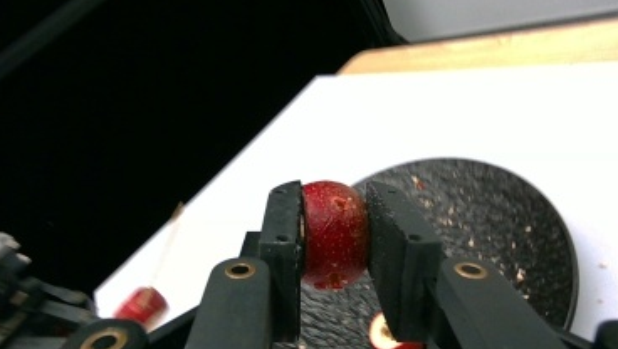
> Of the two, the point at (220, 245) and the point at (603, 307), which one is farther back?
Seen from the camera, of the point at (220, 245) and the point at (603, 307) the further one is the point at (220, 245).
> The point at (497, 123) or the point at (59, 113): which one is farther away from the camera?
Of the point at (497, 123) and the point at (59, 113), the one farther from the camera is the point at (59, 113).
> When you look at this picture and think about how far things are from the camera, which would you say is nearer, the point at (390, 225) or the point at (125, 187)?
Looking at the point at (390, 225) and the point at (125, 187), the camera sits closer to the point at (390, 225).
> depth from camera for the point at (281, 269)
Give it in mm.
The point at (281, 269) has a depth from the camera of 72mm.
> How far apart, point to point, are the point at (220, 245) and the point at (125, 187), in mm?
Taking depth into account, the point at (220, 245) and the point at (125, 187) are 621mm apart.
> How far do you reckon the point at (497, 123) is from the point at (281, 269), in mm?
A string stretched from the point at (497, 123) to the point at (281, 269) would measure 303mm.
